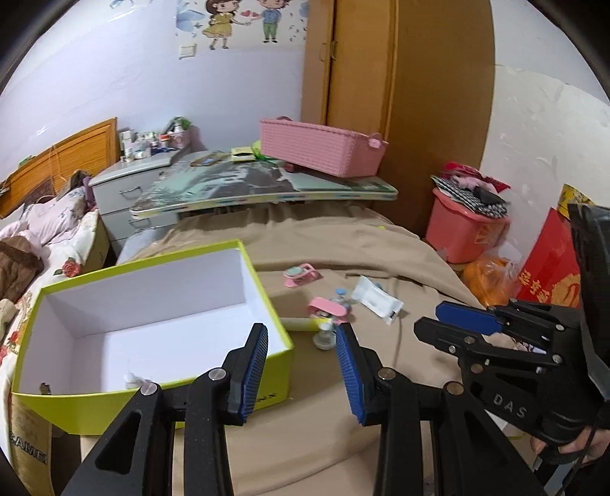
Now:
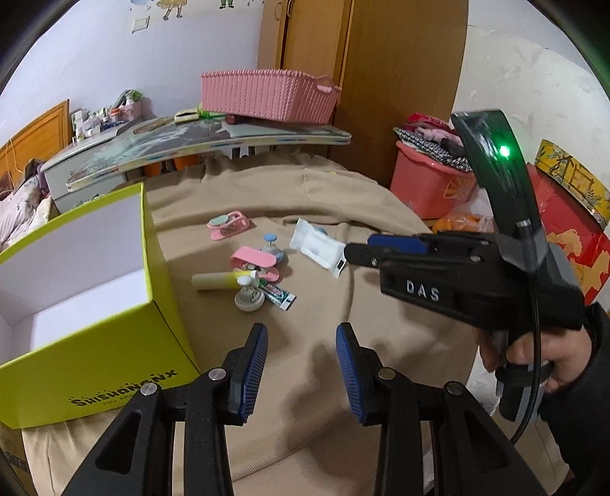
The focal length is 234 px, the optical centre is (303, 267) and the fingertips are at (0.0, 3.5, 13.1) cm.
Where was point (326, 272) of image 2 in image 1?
[380, 320]
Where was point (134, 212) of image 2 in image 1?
[231, 263]
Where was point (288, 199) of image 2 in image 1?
[348, 254]
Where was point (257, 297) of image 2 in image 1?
[332, 339]
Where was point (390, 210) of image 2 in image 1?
[431, 265]
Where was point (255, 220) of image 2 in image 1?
[321, 272]
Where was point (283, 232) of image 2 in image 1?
[346, 285]
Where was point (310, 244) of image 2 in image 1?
[370, 297]
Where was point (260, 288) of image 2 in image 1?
[333, 332]
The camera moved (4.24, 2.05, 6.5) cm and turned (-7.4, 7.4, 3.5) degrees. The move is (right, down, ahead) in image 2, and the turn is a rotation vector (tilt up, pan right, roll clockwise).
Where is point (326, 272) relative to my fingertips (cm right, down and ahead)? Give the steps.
Same point in image 1: (380, 320)
Lens distortion: too large to triangulate
Estimated depth ≈ 24.1 cm
Right of the camera = (x - centre x) · depth / focal length = (326 - 303) · 24.1 / 234 = 2.4 cm
Down from the camera = (y - centre y) · depth / focal length = (272 - 267) · 24.1 / 234 = 0.5 cm
From the fingertips = (right, down, depth) - fingertips = (2.4, 0.5, 24.1) - (0.0, 3.5, 13.1) = (2.4, -3.0, 11.0) cm
Would the fingertips close on that exact spot? no
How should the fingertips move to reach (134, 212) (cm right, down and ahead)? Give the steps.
Same point in image 1: (231, 263)
Lens distortion: too large to triangulate
Estimated depth ≈ 17.2 cm
Right of the camera ≈ -15.7 cm
Down from the camera ≈ -5.2 cm
From the fingertips = (right, down, depth) - fingertips = (-15.7, -5.2, 17.2) - (0.0, 3.5, 13.1) = (-15.7, -8.7, 4.1) cm
Would the fingertips close on that exact spot? no
